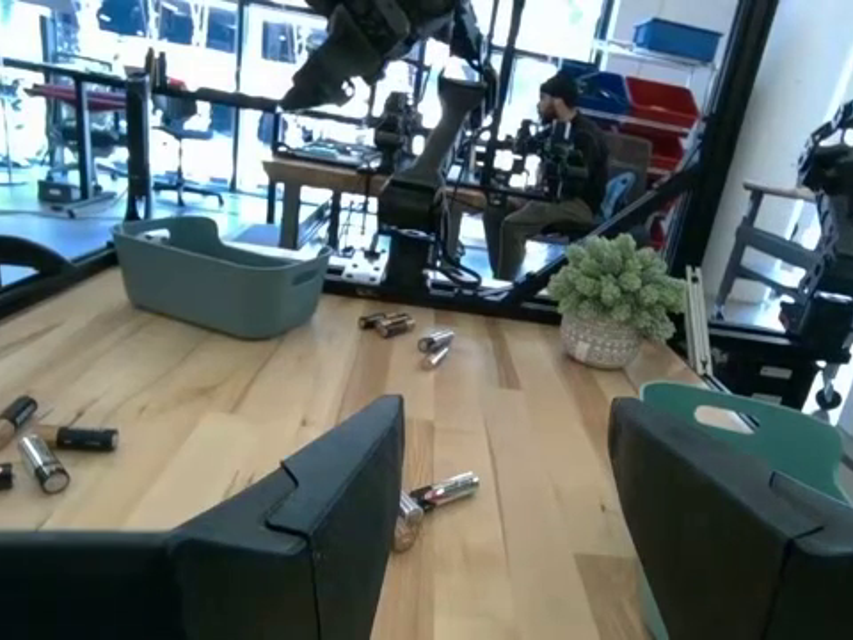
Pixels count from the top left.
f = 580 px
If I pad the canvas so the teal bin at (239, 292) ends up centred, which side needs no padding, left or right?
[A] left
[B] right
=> [B]
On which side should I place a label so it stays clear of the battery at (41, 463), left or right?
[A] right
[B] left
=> [A]
